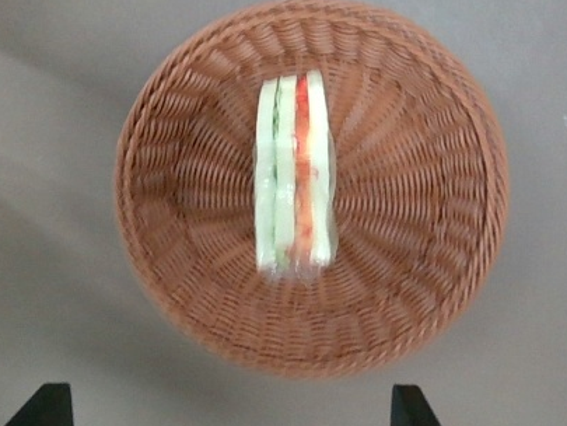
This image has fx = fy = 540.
What's the range from the camera to the sandwich at 294,174? Use a full sentence.
The z-distance from the camera to the sandwich at 294,174 is 360 millimetres.
If you measured from the camera, would the surface at 431,201 or the surface at 329,136 be closer? Use a full sentence.
The nearer to the camera, of the surface at 431,201 and the surface at 329,136, is the surface at 329,136.
What is the direct line distance between the surface at 431,201 and the basket at 443,226? Use a full sentence.
Measured point to point, the surface at 431,201 and the basket at 443,226 are 23 millimetres apart.
Give me the direct distance from the surface at 97,13 to the sandwich at 294,174. Use a full sentence.
The 3D distance between the surface at 97,13 and the sandwich at 294,174 comes to 212 millimetres.
Give an estimate of the distance between the surface at 25,122 and the surface at 405,88. Use a full sentence.
The 3D distance between the surface at 25,122 and the surface at 405,88 comes to 313 millimetres.
Along the viewing direction, how far away is the basket at 443,226? Use a full sentence.
The basket at 443,226 appears at a camera distance of 443 millimetres.
